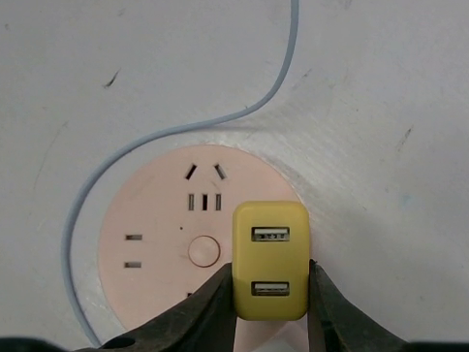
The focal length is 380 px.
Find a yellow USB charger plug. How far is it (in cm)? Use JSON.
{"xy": [270, 260], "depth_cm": 12.9}
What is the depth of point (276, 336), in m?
0.080
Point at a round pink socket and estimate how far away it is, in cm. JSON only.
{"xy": [152, 252], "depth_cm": 19.5}
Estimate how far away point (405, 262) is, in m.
0.193
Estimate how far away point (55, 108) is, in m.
0.200
